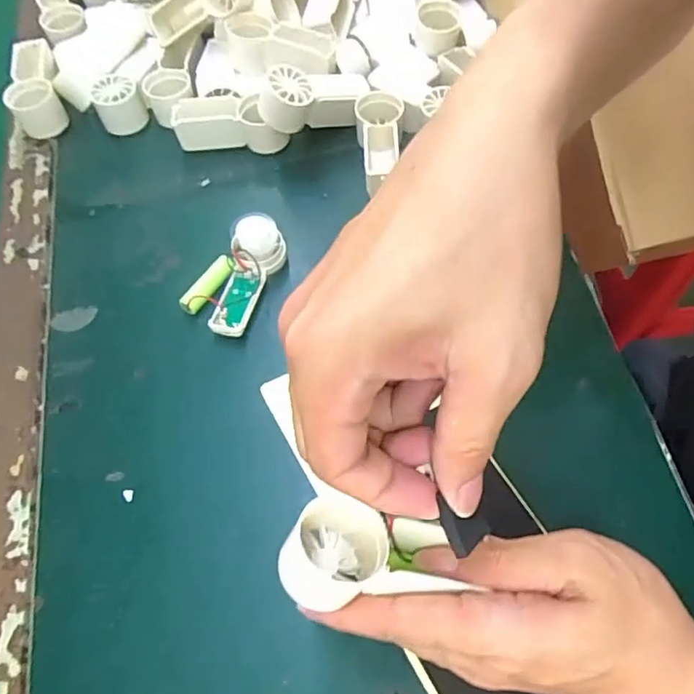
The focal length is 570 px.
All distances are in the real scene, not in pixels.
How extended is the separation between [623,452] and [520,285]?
0.25 metres

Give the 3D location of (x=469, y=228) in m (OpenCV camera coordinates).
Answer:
(0.035, -0.033, 0.161)

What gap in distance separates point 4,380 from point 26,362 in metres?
0.02

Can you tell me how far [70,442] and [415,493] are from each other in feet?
0.92

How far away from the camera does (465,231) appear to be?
161mm

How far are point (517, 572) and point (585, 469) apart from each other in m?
0.17

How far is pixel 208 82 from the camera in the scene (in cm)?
58.0

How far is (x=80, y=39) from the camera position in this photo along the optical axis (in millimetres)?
573

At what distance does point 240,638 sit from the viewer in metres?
0.32

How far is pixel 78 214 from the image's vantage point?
0.50m

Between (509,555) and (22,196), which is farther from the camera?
(22,196)

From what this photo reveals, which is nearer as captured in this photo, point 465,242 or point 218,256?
point 465,242

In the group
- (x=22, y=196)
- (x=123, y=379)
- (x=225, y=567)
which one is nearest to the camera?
(x=225, y=567)

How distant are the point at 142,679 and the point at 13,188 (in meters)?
0.41

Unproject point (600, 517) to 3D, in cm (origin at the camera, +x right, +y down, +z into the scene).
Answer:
(16.3, 11.0, 34.9)

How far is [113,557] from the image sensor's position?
1.121 feet

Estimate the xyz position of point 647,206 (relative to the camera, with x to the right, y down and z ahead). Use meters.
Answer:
(0.209, -0.097, 0.395)

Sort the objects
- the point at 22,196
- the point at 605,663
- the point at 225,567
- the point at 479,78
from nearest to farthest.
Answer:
the point at 479,78 < the point at 605,663 < the point at 225,567 < the point at 22,196

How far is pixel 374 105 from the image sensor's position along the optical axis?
0.50 m

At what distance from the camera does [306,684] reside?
302mm

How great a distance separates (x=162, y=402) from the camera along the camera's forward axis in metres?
0.40

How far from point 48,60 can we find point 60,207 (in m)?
0.18
